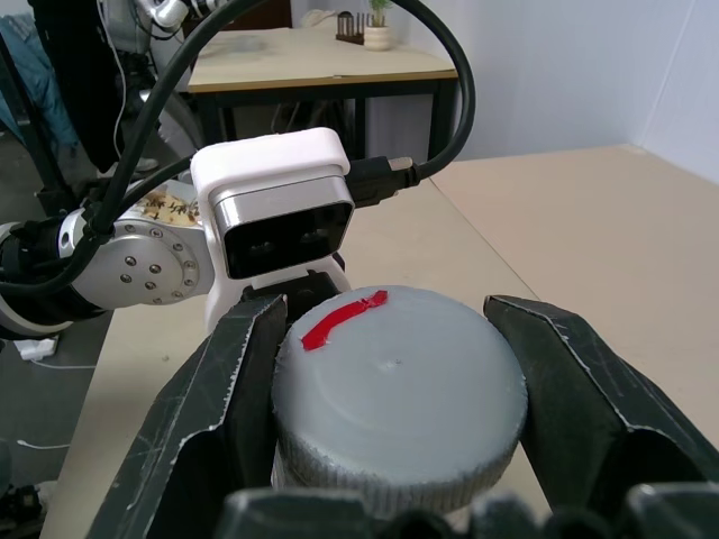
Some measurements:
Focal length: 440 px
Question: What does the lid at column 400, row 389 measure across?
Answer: 4.5 centimeters

